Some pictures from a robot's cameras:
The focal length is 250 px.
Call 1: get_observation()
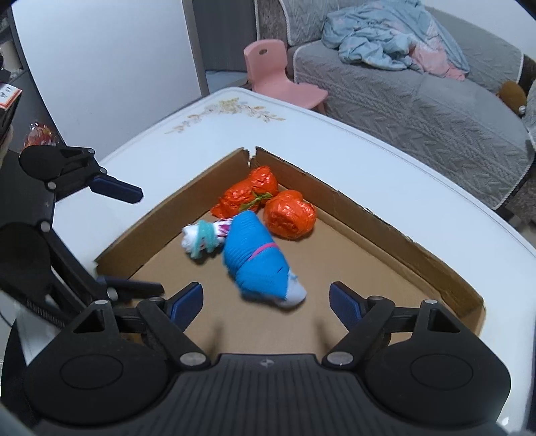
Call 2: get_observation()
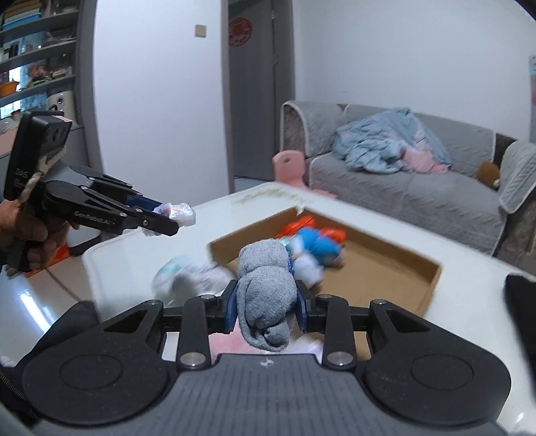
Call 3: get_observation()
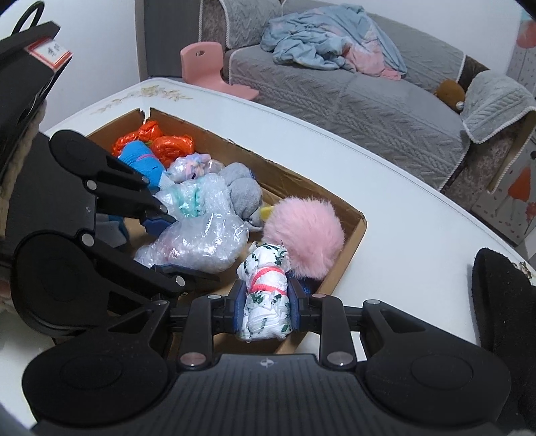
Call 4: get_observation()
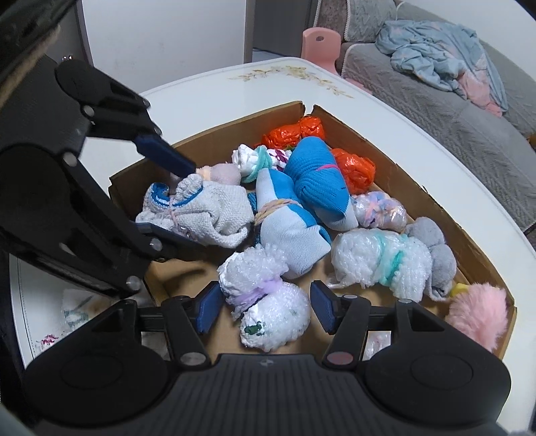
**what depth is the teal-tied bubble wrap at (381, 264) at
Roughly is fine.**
167 mm

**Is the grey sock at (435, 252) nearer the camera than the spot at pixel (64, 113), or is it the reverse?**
the spot at pixel (64, 113)

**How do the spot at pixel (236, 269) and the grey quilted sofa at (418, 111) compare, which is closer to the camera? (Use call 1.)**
the spot at pixel (236, 269)

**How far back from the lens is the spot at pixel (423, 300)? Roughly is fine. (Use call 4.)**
180 mm

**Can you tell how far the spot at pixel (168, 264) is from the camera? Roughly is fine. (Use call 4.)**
192 mm

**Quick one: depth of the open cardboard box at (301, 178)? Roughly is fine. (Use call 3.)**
220 mm

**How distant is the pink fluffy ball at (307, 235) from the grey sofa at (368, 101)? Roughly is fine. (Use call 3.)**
924 mm

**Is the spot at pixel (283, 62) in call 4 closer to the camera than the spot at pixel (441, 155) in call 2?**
yes

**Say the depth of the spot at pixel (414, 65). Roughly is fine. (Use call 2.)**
1275 mm

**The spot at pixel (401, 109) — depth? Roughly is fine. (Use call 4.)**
883 mm

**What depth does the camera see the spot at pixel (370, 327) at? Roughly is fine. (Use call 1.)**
70 mm

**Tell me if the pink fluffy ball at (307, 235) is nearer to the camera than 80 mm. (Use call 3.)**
no

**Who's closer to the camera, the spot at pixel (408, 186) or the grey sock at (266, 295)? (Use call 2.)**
the grey sock at (266, 295)

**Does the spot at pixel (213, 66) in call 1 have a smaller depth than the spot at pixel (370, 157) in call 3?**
no

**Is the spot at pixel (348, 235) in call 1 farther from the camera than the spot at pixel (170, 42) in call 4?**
no

